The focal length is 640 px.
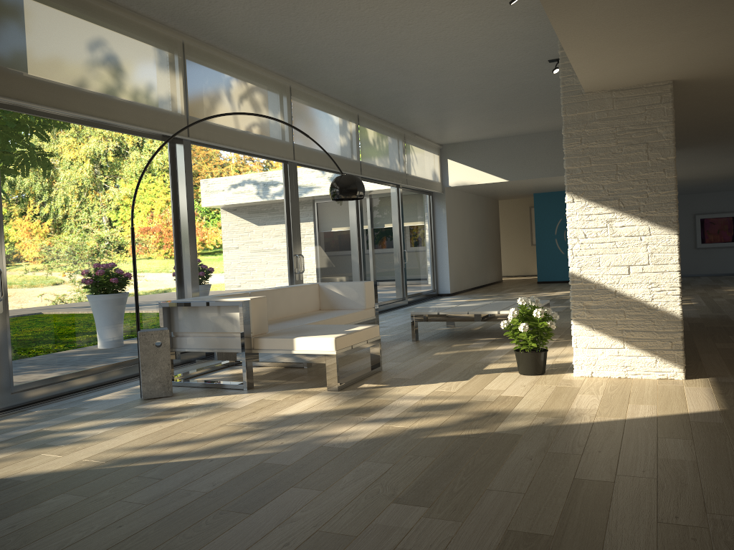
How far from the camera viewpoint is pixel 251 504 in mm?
2418

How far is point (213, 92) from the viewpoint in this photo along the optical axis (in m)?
6.22

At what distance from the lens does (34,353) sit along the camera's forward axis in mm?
4514

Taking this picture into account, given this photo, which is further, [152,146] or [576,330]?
[152,146]

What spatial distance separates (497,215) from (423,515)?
15.1 metres

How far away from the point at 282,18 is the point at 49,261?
2841mm

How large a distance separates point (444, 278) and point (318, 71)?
253 inches

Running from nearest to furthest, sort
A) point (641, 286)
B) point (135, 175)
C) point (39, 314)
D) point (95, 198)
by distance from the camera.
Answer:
point (641, 286)
point (39, 314)
point (95, 198)
point (135, 175)

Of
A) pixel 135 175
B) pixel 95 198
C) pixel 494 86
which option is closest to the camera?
pixel 95 198

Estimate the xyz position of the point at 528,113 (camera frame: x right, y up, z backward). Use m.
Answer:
(2.59, 2.46, -10.17)

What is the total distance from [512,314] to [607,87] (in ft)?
5.44

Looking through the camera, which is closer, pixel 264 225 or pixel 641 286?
pixel 641 286

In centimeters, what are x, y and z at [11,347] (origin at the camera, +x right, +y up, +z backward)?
(-243, -55, -435)

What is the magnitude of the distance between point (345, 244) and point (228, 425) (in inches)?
213

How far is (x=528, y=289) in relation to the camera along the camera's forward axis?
13.6 meters

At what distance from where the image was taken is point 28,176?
4525 mm

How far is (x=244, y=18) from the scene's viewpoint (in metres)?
5.56

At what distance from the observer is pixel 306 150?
7849 millimetres

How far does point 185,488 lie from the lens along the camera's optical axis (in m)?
2.63

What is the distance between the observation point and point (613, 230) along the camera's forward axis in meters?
4.29

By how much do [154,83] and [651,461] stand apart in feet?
15.7

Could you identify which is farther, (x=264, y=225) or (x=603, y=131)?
(x=264, y=225)

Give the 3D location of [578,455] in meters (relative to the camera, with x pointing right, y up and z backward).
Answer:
(0.93, -0.83, -2.78)
